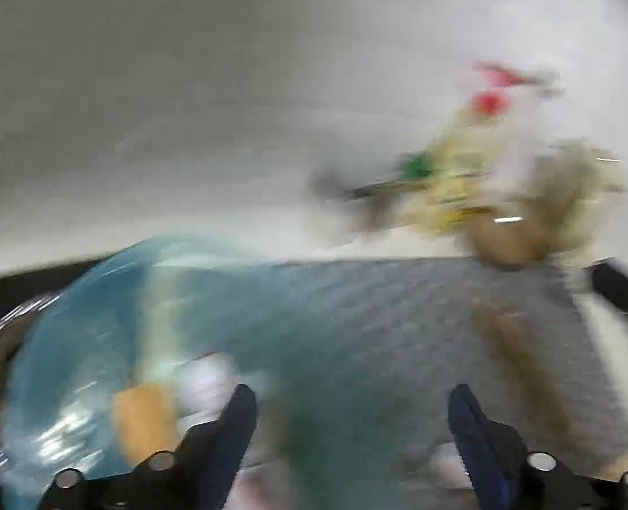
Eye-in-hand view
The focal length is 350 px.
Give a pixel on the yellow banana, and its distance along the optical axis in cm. This photo doesn't show any yellow banana.
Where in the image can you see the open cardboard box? I don't see the open cardboard box anywhere in the frame.
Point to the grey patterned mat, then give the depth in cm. [410, 307], 42.1 centimeters
